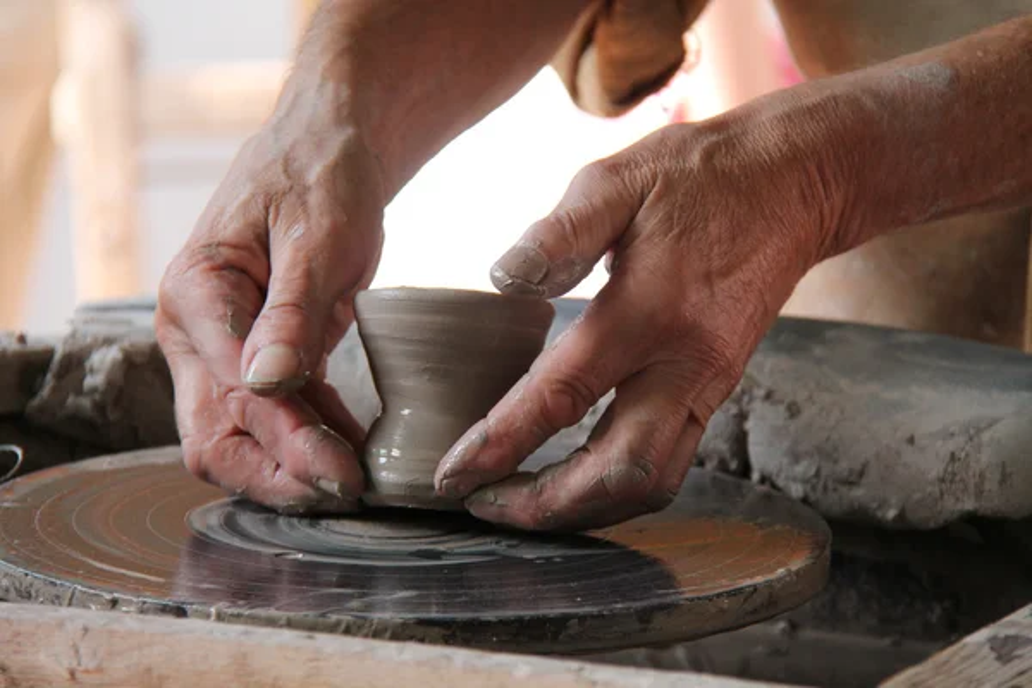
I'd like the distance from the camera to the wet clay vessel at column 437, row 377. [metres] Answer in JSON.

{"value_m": 0.635}

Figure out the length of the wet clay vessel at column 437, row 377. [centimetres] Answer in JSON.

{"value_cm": 8.0}

